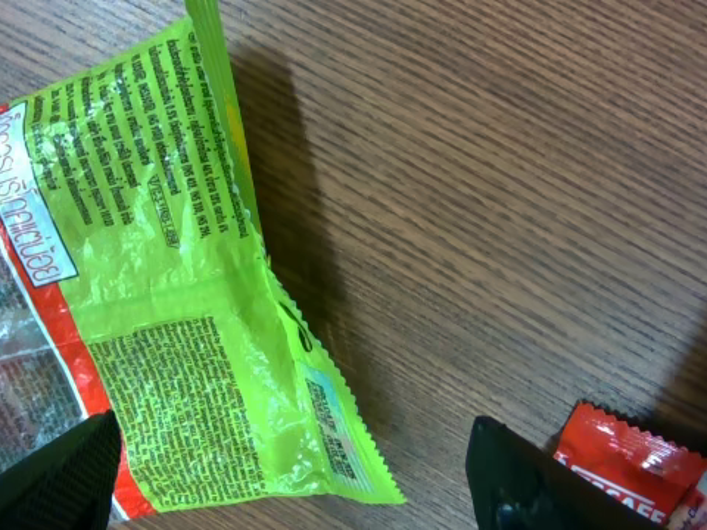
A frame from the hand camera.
The TCP, moving up or down in the tool frame to center on the packet @ (53,287), needs to go 1.3 centimetres up.
For the fingertips to be even with the packet @ (53,287), the arm must advance 3.9 centimetres.
From the hand's current position, the packet @ (53,287) is to the left.
